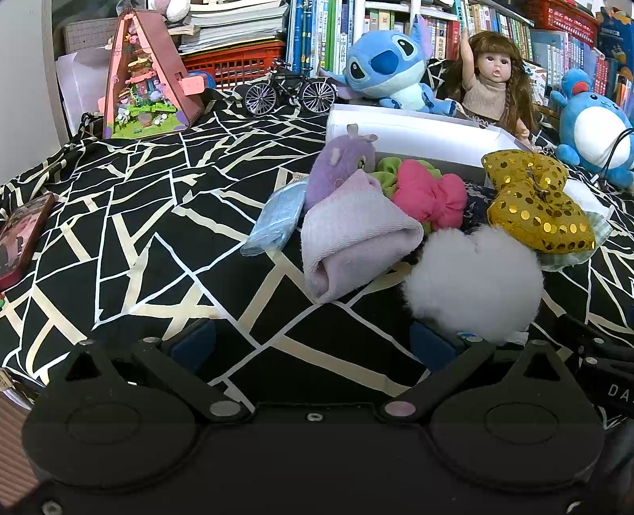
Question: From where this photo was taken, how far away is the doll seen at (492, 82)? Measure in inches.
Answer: Approx. 16.2 inches

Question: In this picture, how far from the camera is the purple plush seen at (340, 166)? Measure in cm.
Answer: Approx. 19.3 centimetres

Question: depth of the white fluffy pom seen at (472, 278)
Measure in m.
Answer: Approx. 0.141 metres

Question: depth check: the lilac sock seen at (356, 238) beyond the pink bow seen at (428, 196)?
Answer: No

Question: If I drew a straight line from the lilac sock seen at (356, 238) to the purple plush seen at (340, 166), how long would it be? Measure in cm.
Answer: Approx. 6.7 centimetres

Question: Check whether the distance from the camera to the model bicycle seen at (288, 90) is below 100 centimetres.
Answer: Yes

